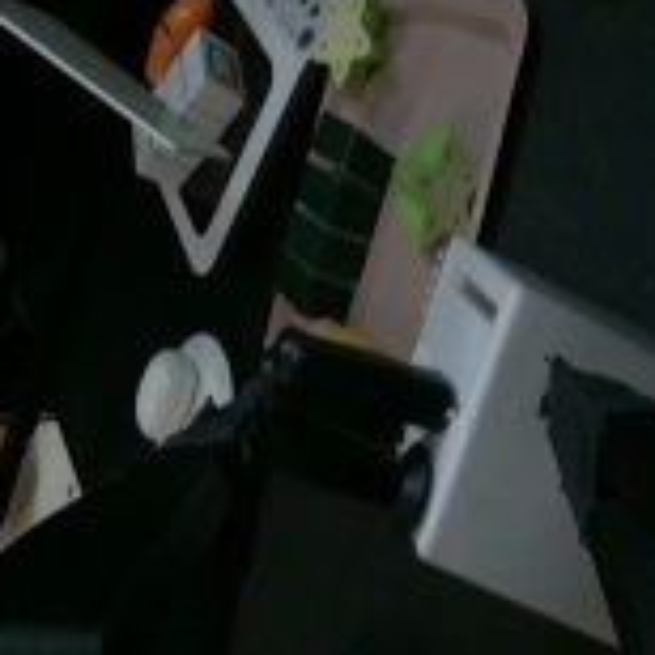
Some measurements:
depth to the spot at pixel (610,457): 4.4 inches
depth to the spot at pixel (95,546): 3.4 inches
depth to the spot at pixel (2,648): 2.9 inches
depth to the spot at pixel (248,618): 18.9 inches
